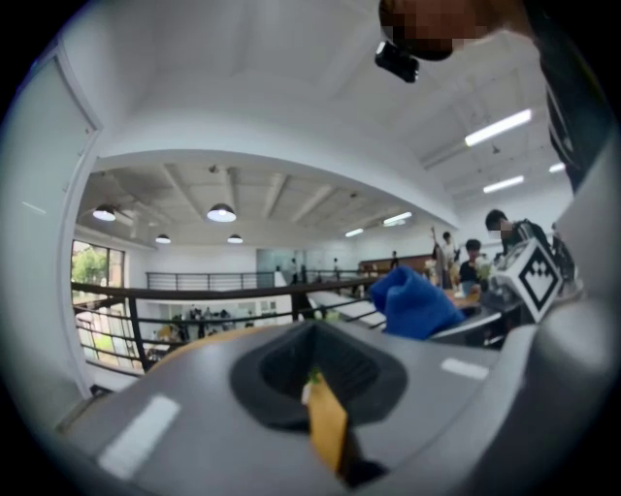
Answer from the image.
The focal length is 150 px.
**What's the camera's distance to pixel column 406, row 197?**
212.1 cm.

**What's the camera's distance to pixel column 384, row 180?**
191.3 cm.

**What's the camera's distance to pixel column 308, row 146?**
141.2 cm.

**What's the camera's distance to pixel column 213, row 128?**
100.2 cm.

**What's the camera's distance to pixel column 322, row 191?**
456.2 cm.

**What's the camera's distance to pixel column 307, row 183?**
419.7 cm.

